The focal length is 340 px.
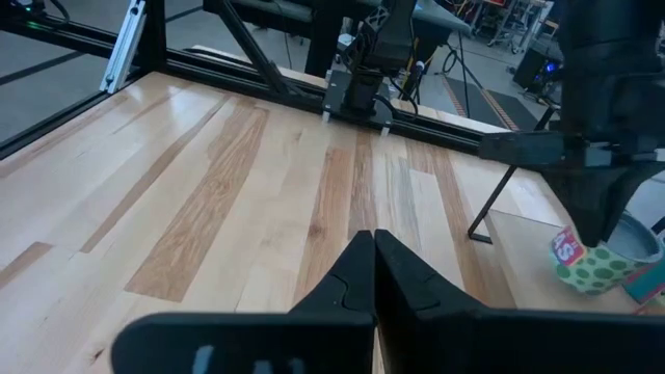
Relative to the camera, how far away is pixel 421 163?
54.8cm

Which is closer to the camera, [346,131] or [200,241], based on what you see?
[200,241]

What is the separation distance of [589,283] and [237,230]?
0.343 metres

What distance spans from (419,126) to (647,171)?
15.64 inches

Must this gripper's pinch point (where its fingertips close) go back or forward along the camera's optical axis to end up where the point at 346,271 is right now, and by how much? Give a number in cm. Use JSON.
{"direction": "back", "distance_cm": 3.5}

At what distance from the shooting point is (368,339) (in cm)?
3.4

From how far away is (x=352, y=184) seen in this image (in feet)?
1.501

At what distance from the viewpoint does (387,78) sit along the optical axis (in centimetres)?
63.7

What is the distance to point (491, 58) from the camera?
192.23 inches

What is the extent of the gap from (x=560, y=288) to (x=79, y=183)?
0.494 meters

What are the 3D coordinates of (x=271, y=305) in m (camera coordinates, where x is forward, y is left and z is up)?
(0.287, 0.055, -0.100)

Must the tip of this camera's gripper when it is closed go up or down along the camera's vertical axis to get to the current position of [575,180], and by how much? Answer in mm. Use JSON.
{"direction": "up", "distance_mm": 26}

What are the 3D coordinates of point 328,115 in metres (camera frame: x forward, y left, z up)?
(0.578, 0.013, 0.126)

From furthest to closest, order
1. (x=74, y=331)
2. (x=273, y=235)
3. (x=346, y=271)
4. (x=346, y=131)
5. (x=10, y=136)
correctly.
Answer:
1. (x=346, y=131)
2. (x=10, y=136)
3. (x=273, y=235)
4. (x=74, y=331)
5. (x=346, y=271)

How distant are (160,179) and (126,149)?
0.071 metres

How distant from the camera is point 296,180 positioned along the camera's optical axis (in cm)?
43.4

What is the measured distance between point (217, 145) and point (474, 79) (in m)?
4.326

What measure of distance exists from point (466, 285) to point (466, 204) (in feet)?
0.515

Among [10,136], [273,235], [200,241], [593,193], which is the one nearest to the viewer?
[593,193]

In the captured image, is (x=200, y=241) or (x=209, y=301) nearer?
(x=209, y=301)

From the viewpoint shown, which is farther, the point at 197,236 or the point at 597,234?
the point at 197,236

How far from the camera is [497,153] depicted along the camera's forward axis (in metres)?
0.258

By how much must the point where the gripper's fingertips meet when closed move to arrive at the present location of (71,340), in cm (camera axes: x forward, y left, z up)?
(12.1, 19.4, -8.6)

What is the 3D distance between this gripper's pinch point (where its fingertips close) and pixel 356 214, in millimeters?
300

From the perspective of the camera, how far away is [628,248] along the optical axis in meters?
0.301

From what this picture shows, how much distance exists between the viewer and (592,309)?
310mm

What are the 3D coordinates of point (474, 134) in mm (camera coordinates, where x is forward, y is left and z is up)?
(650, -268, 106)
